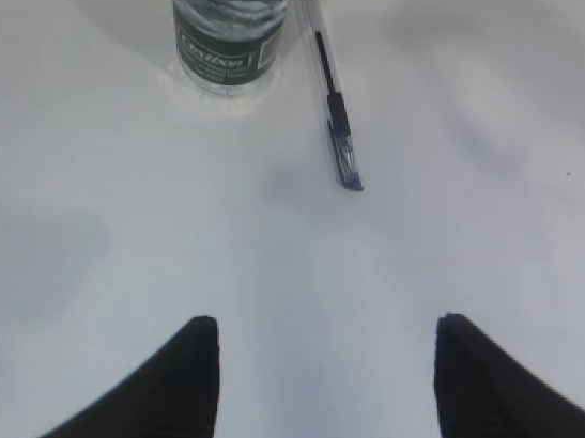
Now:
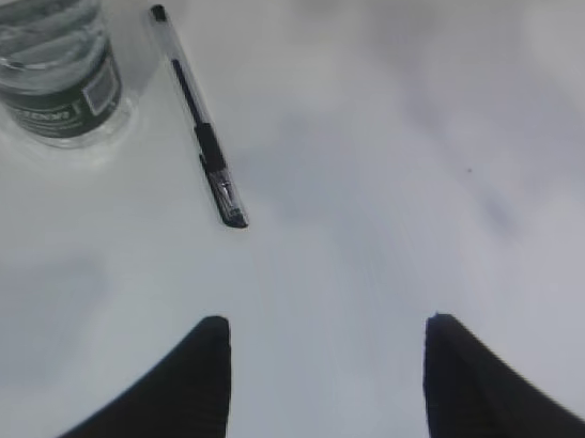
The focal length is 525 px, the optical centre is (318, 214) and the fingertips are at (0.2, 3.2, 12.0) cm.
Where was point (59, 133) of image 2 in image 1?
[224, 79]
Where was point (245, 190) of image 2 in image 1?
[363, 157]
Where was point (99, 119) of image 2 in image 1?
[257, 74]
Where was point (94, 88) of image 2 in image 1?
[267, 45]
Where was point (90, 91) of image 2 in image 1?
[265, 46]
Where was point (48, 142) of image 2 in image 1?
[207, 87]
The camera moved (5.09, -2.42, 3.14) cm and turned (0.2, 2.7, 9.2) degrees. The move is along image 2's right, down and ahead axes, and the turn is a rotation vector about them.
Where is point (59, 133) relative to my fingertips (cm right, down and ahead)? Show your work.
Match in image 1: (224, 79)
Lens distortion: small
Without the rotation = (224, 79) rotated by (-0.2, -2.7, -9.2) degrees = (178, 98)
Shift in x = 178 - 59 = 119 px
Pixels from centre = 178 - 318 = -140 px
Depth = (focal length * move right - pixels from centre * move ahead) / shift = (525 * 5.09 - (-140) * 3.14) / 119 = (2672.25 - (-439.6)) / 119 = 3111.85 / 119 = 26.1 cm
Right of the camera = (x - centre x) * depth / focal length = (59 - 318) * 26.1 / 525 = -12.9 cm
Down from the camera = (y - centre y) * depth / focal length = (133 - 214) * 26.1 / 525 = -4.0 cm
From the fingertips = (right, down, depth) - fingertips = (-12.9, -4.0, 26.1) - (0.2, 3.2, 12.0) = (-13.1, -7.2, 14.1) cm
Between the fingers? no
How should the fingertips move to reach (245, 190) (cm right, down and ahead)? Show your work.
Match in image 1: (363, 157)
Lens distortion: small
Without the rotation = (363, 157) rotated by (-0.2, -2.7, -9.2) degrees = (329, 155)
Shift in x = 329 - 245 = 84 px
Pixels from centre = 329 - 318 = 11 px
Depth = (focal length * move right - pixels from centre * move ahead) / shift = (525 * 5.09 - 11 * 3.14) / 84 = (2672.25 - 34.54) / 84 = 2637.71 / 84 = 31.4 cm
Right of the camera = (x - centre x) * depth / focal length = (245 - 318) * 31.4 / 525 = -4.4 cm
Down from the camera = (y - centre y) * depth / focal length = (190 - 214) * 31.4 / 525 = -1.4 cm
From the fingertips = (right, down, depth) - fingertips = (-4.4, -1.4, 31.4) - (0.2, 3.2, 12.0) = (-4.6, -4.6, 19.4) cm
Between the fingers? no
